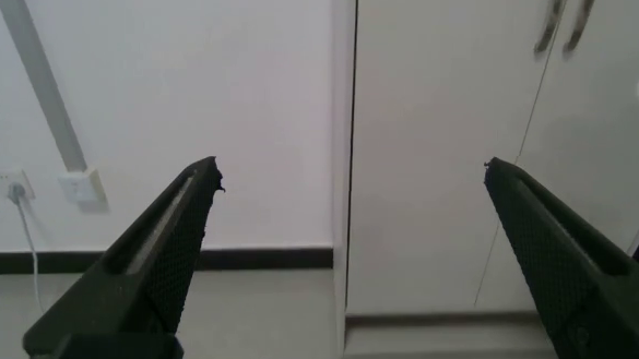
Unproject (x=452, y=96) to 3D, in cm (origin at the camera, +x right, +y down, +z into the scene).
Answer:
(16.8, -10.5, 44.7)

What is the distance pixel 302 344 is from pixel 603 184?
1.996 ft

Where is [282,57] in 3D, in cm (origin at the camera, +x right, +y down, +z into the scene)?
(-7.0, -22.9, 66.7)

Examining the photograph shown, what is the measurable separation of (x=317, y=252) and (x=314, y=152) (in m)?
0.270

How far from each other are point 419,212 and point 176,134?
19.84 inches

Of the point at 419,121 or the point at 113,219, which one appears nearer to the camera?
the point at 419,121

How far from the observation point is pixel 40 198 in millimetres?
785

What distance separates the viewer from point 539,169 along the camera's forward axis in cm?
49.9

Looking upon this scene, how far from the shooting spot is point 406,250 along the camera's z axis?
0.575 meters

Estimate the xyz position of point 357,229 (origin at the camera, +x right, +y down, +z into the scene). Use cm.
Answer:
(5.8, 7.8, 54.7)

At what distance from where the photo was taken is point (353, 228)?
545 millimetres

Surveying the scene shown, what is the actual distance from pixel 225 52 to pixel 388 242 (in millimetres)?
452

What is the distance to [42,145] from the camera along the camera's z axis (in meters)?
0.730

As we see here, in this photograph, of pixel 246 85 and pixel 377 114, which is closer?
pixel 377 114

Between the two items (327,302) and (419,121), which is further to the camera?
(327,302)

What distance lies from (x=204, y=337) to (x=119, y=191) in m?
0.367

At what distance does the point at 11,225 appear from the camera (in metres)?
0.815

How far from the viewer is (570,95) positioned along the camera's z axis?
17.72 inches

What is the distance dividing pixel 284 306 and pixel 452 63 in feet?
2.039

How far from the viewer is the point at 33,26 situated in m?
0.637

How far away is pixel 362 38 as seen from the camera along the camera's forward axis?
0.405m
